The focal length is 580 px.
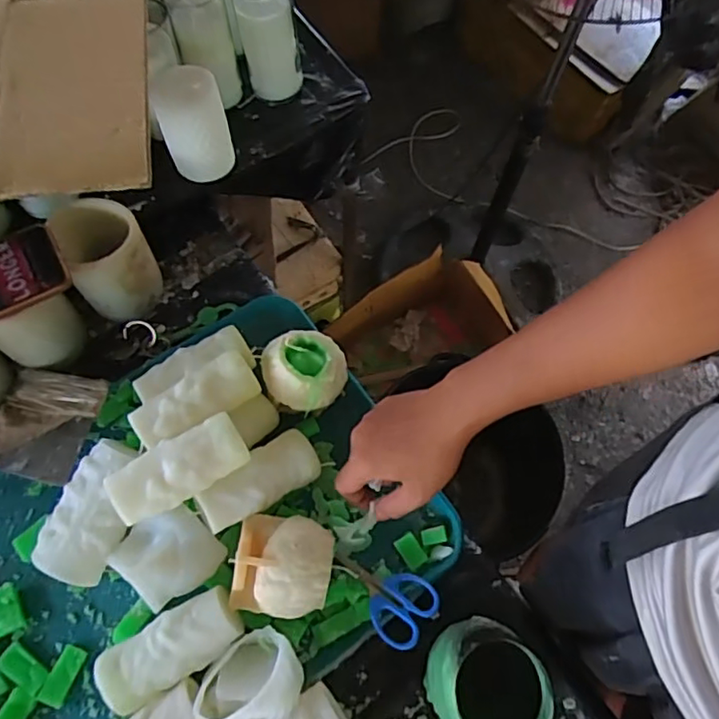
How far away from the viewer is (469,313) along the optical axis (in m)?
1.34

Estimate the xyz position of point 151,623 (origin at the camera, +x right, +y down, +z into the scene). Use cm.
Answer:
(-17.6, 22.4, 49.5)

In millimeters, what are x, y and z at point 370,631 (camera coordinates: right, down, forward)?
(10, 244, 522)

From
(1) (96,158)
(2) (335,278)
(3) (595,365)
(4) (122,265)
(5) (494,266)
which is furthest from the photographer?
(5) (494,266)

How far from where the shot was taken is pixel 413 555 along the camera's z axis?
55.2cm

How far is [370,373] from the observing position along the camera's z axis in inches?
51.49

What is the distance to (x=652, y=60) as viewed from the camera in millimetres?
1207

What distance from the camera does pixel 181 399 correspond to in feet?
1.69

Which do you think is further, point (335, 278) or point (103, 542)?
point (335, 278)

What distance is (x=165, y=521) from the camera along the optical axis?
0.51 meters

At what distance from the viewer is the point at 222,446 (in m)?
0.49

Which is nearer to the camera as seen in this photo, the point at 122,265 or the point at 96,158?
the point at 96,158

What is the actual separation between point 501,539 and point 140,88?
101.7 centimetres

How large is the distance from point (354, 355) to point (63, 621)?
860mm

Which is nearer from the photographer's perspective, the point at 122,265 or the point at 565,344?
the point at 565,344

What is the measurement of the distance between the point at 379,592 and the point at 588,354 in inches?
11.17

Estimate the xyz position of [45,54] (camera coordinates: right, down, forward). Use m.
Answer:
(-0.288, -0.280, 0.528)

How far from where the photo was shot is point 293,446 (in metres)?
0.55

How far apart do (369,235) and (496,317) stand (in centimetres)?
37.9

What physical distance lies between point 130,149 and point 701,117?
5.486ft

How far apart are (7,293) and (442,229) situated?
1125mm

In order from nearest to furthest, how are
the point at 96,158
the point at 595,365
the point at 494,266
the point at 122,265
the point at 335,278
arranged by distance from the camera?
the point at 595,365 < the point at 96,158 < the point at 122,265 < the point at 335,278 < the point at 494,266

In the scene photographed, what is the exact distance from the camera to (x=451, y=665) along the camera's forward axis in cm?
44.8
